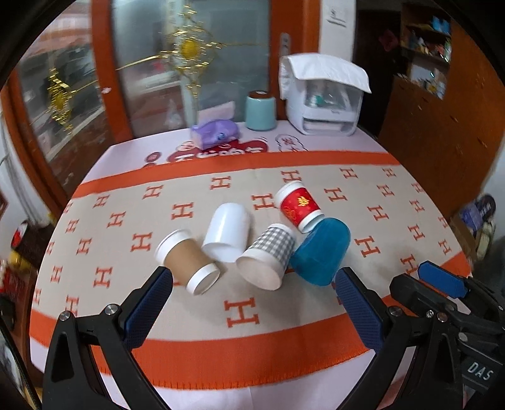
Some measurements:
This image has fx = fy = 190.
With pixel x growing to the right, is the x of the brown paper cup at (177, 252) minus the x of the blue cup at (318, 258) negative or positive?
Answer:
negative
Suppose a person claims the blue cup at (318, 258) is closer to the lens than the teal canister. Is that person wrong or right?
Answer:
right
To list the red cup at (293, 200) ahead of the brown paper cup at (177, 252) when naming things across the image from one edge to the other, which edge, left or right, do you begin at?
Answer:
right
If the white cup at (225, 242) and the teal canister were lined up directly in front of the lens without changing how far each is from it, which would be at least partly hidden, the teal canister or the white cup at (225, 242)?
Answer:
the teal canister
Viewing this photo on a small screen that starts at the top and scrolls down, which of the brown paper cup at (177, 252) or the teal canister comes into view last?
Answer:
the brown paper cup
